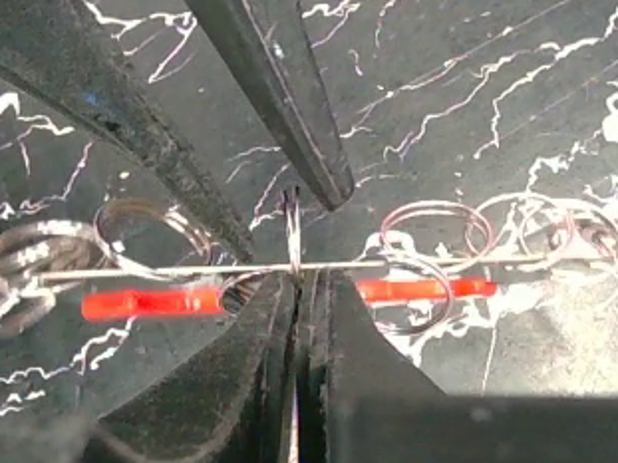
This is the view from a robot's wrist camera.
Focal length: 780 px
the spot at pixel (x=38, y=58) further from lens than the spot at pixel (x=181, y=261)
Nope
From where this photo was taken, how far away is the spot at pixel (x=285, y=209), in cm?
34.5
Compute the depth of the spot at pixel (x=205, y=154) in camera coordinates. In cm, please.
35.8
Can you tell how far the spot at pixel (x=585, y=134) is from the camera, in cm?
32.2
